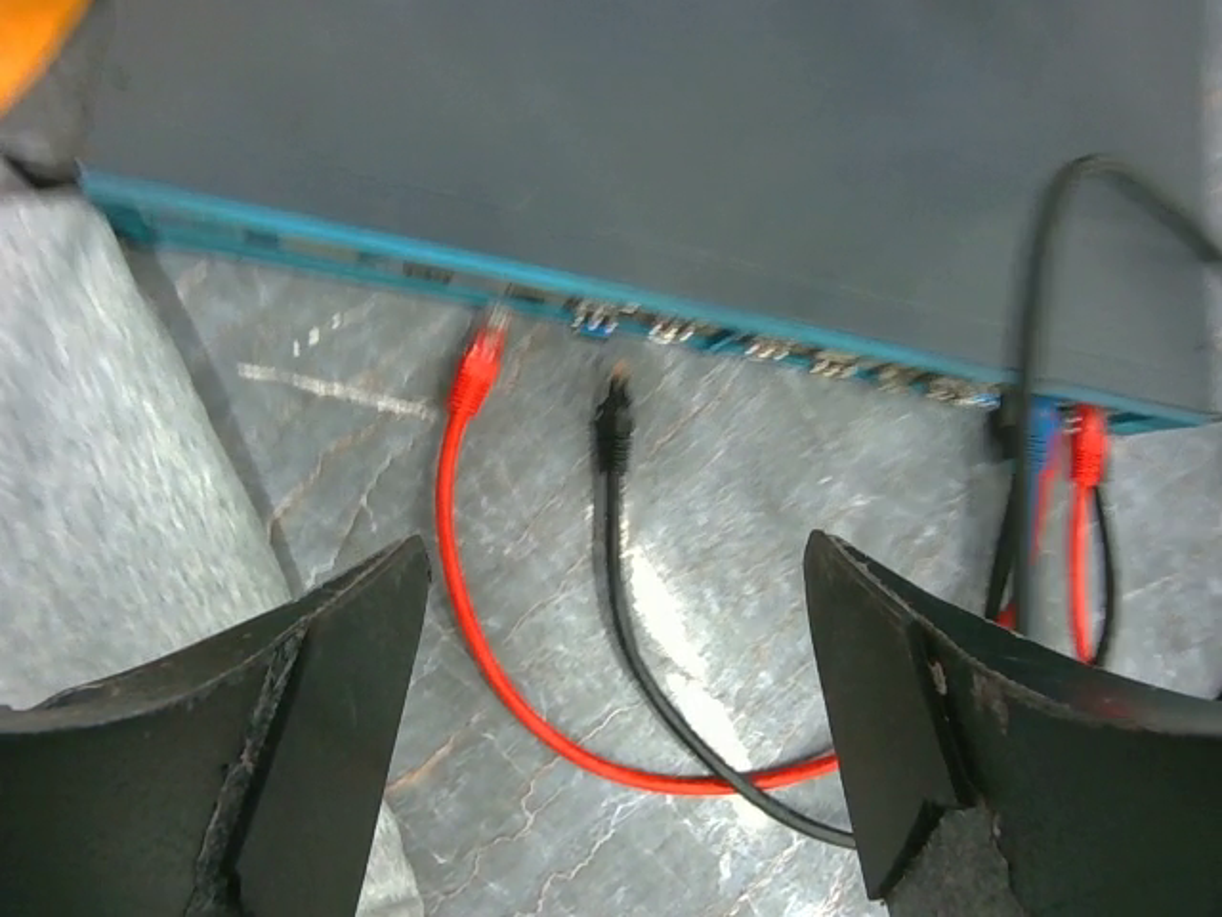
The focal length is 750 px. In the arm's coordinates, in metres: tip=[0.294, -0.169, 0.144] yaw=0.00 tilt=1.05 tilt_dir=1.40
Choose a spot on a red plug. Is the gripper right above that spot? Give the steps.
Red plug: at (482, 363)
Spot straight below the gripper: (517, 563)
Error right in the picture: about -0.016 m
Error up in the picture: about 0.070 m
Picture right, in the arm's axes = (cos(yaw), sin(yaw)) = (cos(0.00), sin(0.00)) = (1.000, 0.000)
Picture up, in the arm's axes = (-sin(yaw), cos(yaw)) = (0.000, 1.000)
Move = error right * picture right + error up * picture up = -0.016 * (1.000, 0.000) + 0.070 * (0.000, 1.000) = (-0.016, 0.070) m
Target = tip + move = (0.294, -0.169) + (-0.016, 0.070) = (0.278, -0.099) m
Length of the move = sqrt((-0.016)^2 + 0.070^2) = 0.072 m
Lined up (within 0.02 m)? 0.072 >= 0.02, so no
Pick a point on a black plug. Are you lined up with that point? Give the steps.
Black plug: at (611, 413)
Spot straight below the gripper: (517, 563)
Error right in the picture: about 0.033 m
Error up in the picture: about 0.056 m
Picture right, in the arm's axes = (cos(yaw), sin(yaw)) = (cos(0.00), sin(0.00)) = (1.000, 0.000)
Picture up, in the arm's axes = (-sin(yaw), cos(yaw)) = (0.000, 1.000)
Move = error right * picture right + error up * picture up = 0.033 * (1.000, 0.000) + 0.056 * (0.000, 1.000) = (0.033, 0.056) m
Target = tip + move = (0.294, -0.169) + (0.033, 0.056) = (0.327, -0.113) m
Length of the move = sqrt(0.033^2 + 0.056^2) = 0.065 m
Lined up (within 0.02 m)? 0.065 >= 0.02, so no
